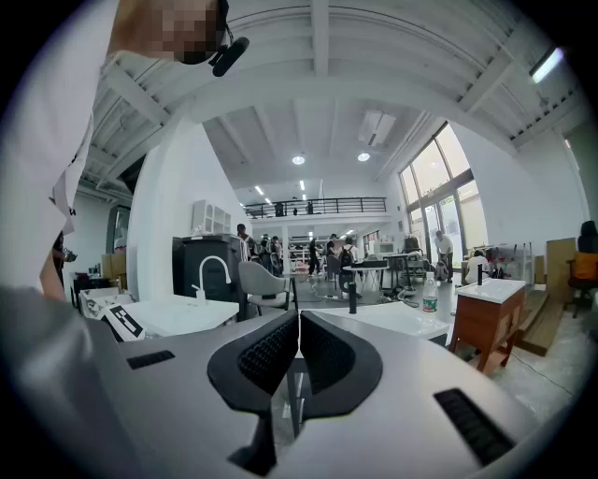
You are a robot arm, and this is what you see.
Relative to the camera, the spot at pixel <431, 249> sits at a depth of 362.9 centimeters.
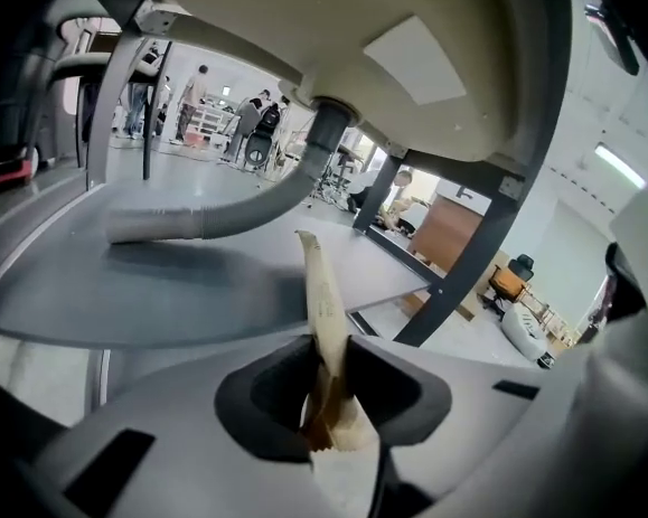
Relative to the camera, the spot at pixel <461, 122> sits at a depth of 12.8 centimeters.
